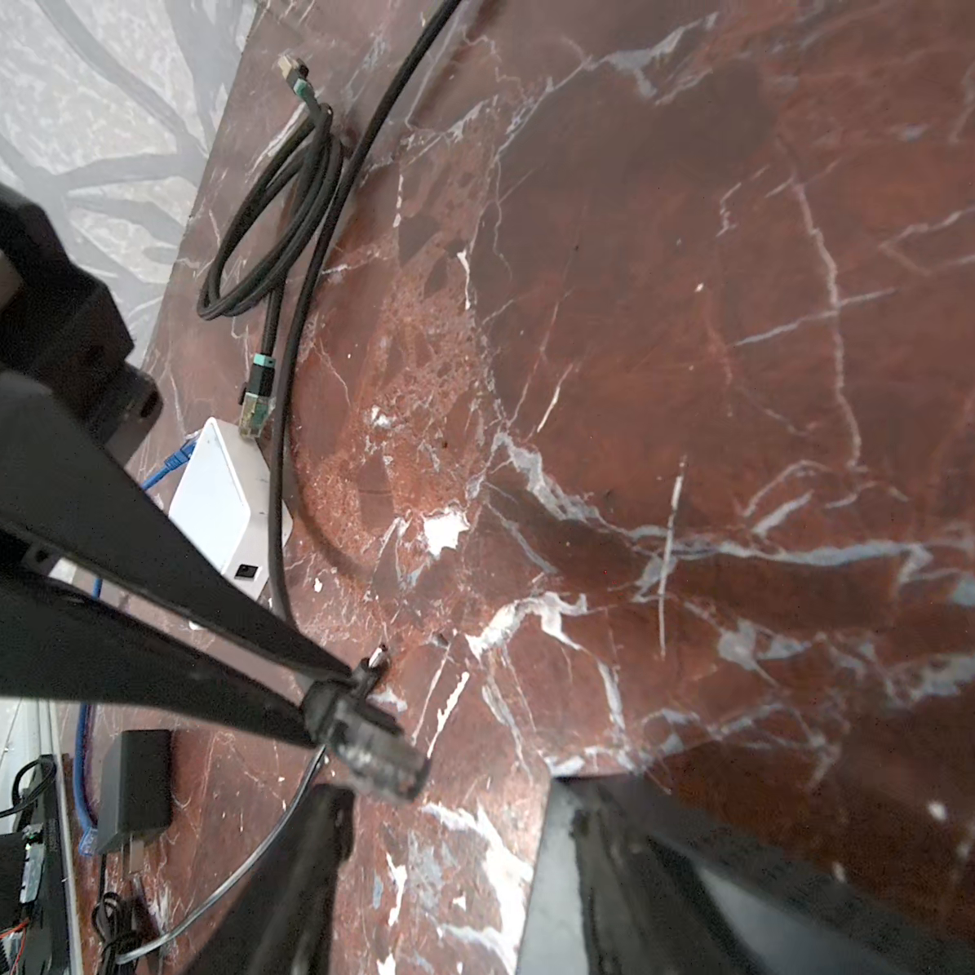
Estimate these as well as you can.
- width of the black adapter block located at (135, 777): 3.5 cm
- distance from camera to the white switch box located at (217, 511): 28.1 cm
